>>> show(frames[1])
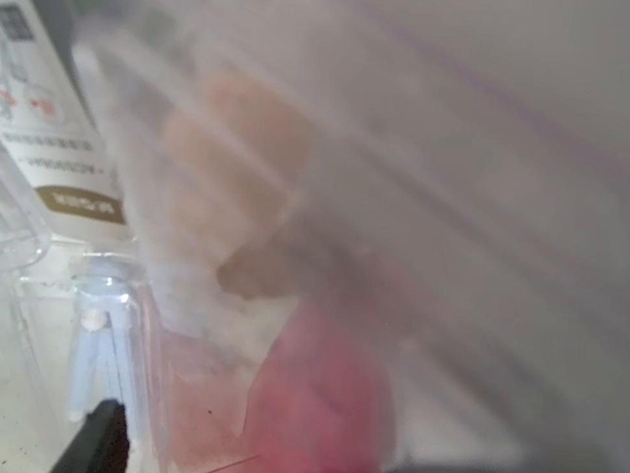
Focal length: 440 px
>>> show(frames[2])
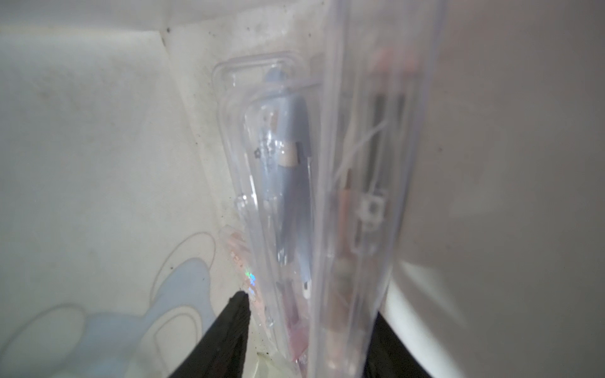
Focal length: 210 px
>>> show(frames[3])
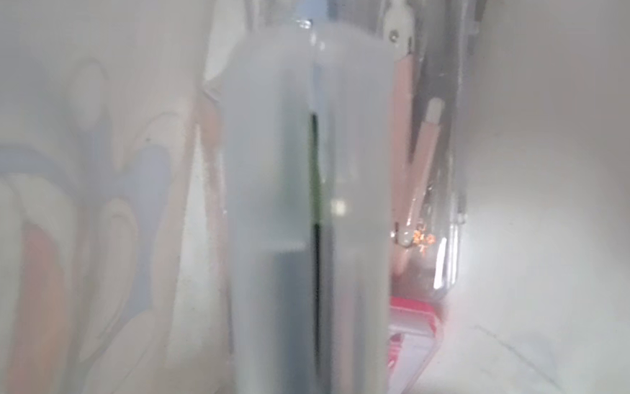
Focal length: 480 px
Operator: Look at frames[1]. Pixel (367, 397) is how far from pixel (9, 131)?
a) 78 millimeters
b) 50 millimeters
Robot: a
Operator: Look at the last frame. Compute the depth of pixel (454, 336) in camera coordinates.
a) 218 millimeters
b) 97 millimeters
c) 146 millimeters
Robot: a
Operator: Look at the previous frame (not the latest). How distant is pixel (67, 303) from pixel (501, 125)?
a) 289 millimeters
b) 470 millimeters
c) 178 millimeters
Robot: c
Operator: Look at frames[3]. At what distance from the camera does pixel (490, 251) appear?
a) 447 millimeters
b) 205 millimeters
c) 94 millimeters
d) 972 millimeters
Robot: b
